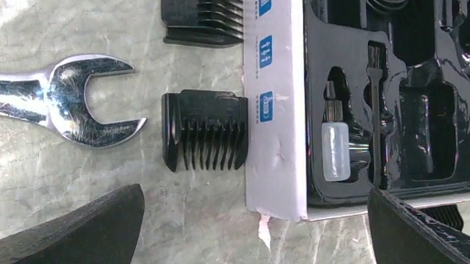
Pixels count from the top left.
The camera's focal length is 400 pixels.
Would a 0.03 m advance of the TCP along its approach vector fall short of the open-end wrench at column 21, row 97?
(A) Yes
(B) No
A
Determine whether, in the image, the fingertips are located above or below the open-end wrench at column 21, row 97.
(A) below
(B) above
A
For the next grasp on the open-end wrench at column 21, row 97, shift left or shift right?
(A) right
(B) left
B
